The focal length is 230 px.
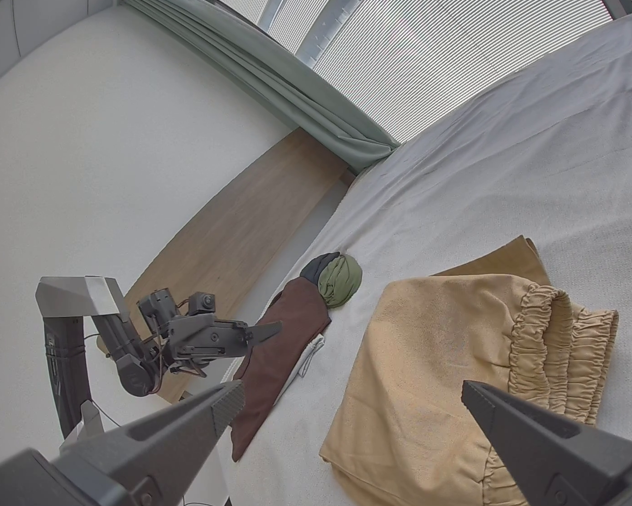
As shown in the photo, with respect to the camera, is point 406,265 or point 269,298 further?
point 269,298

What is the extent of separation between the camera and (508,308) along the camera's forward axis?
0.147m

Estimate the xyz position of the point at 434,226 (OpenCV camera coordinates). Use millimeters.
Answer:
(204, -49, 374)

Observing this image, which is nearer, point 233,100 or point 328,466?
point 328,466

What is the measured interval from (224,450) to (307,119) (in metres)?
1.437

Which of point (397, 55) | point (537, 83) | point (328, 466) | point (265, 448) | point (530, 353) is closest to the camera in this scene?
point (530, 353)

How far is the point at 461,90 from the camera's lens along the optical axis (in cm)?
82.3

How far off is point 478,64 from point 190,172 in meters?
1.383

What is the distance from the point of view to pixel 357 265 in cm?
51.5

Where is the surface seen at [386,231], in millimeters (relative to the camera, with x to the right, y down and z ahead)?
(161, -52, 521)

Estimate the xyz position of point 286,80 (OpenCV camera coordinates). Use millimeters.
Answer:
(-185, -933, 1121)

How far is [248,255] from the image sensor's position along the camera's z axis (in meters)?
1.024

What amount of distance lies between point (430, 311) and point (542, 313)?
0.108 m

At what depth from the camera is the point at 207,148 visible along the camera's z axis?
1.103 m

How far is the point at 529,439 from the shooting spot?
3.6 cm

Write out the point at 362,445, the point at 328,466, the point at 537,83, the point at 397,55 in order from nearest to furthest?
the point at 362,445, the point at 328,466, the point at 537,83, the point at 397,55

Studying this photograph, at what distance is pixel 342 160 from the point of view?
55.34 inches

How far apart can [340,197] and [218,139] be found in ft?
2.412

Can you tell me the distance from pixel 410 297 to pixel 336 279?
252mm

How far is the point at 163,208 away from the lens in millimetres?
946

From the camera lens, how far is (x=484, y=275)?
175 millimetres

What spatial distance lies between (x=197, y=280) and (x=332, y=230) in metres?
0.579

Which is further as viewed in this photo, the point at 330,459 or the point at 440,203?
the point at 440,203
